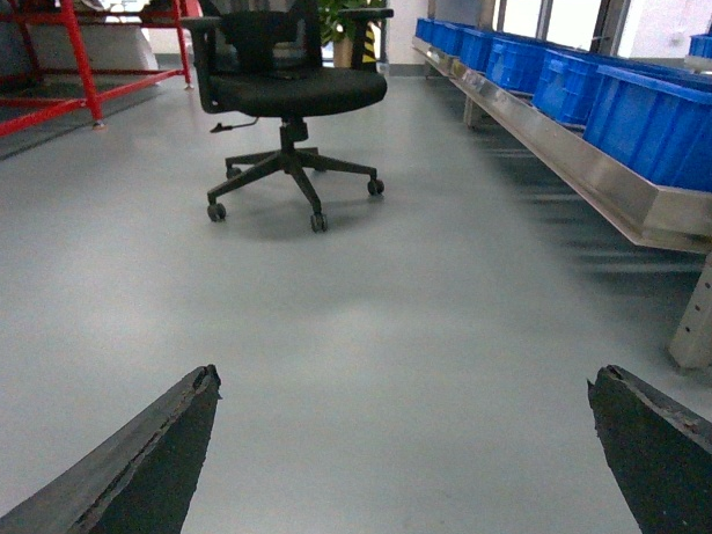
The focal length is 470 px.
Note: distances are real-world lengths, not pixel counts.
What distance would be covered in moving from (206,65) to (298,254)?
631 mm

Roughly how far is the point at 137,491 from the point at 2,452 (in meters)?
0.933

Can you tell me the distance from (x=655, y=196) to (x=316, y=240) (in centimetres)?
92.8

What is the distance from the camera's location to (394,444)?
0.784 m

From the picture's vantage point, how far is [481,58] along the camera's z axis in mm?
2024

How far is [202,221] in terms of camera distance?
5.149ft

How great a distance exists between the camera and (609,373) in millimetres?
91

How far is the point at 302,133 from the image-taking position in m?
1.592

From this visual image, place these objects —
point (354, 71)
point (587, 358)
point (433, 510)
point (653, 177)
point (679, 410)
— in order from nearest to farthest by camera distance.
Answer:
point (679, 410)
point (433, 510)
point (653, 177)
point (587, 358)
point (354, 71)

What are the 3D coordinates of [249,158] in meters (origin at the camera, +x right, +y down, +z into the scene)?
(-0.428, -0.437, 1.866)

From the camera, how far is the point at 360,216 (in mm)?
1624

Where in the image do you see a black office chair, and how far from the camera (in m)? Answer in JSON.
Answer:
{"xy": [284, 90], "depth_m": 1.329}

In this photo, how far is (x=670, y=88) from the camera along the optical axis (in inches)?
31.05

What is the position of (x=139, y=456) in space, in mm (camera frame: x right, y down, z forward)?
(-35, 31, 74)

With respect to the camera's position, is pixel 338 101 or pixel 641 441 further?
pixel 338 101

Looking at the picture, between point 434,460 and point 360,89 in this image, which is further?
point 360,89

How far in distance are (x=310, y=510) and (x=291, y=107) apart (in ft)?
3.441

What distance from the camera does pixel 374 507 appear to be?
0.686 m
